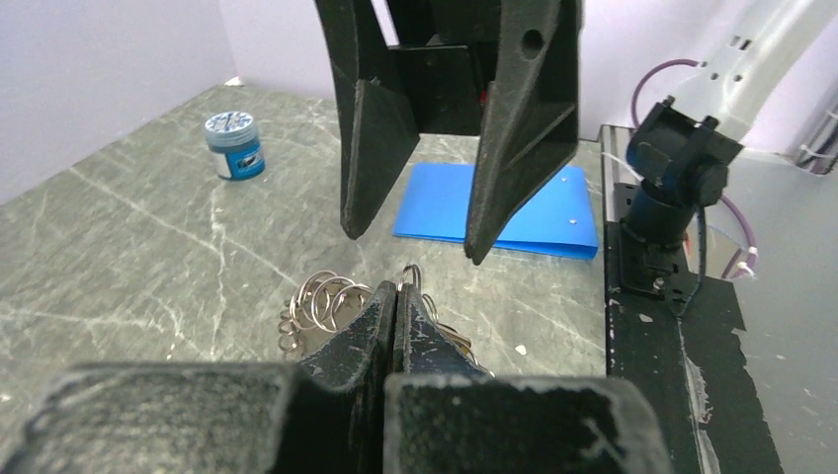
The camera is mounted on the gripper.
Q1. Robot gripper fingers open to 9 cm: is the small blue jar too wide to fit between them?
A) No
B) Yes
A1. A)

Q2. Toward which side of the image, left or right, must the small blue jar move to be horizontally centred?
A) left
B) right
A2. B)

